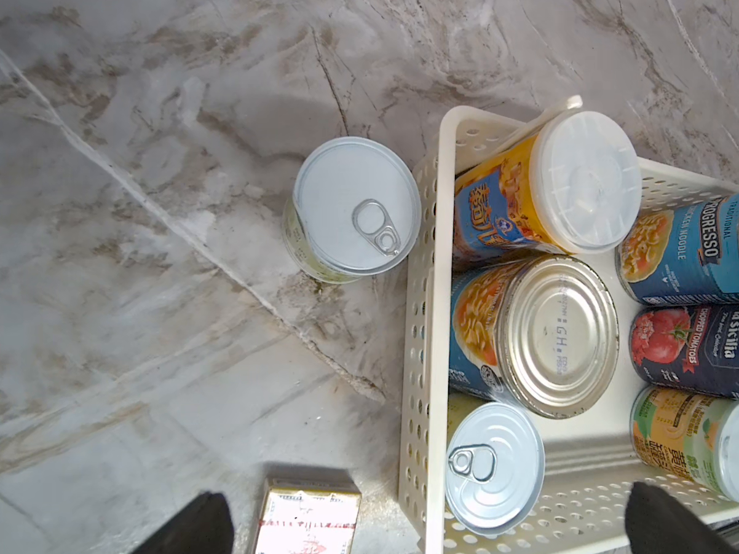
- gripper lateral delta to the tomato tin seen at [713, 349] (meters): 0.23 to the right
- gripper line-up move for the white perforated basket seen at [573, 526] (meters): 0.10 to the right, 0.18 down
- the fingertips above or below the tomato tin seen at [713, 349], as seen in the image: below
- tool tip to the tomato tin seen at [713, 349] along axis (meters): 0.21
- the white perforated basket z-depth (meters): 0.28
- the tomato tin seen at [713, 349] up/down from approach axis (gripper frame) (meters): 0.11 down
